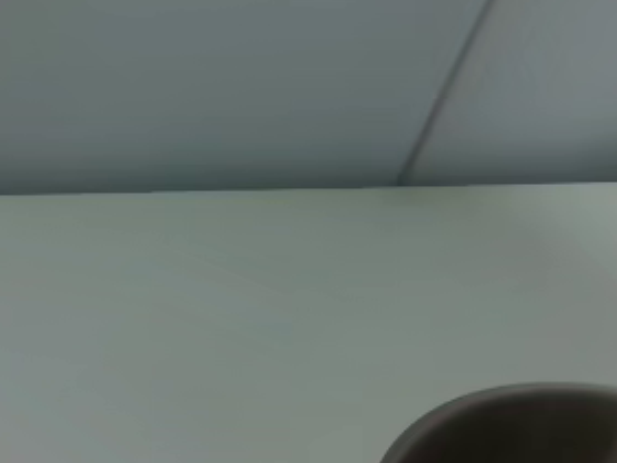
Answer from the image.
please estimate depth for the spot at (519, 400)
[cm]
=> 30.0 centimeters.
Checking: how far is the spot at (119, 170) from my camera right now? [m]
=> 0.520 meters.
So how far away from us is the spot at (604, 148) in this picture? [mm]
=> 797 millimeters.
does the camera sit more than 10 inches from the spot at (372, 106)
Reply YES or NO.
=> YES.
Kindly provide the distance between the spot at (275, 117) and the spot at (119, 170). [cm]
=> 7.9 centimeters.
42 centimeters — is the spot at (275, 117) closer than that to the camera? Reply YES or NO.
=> NO.
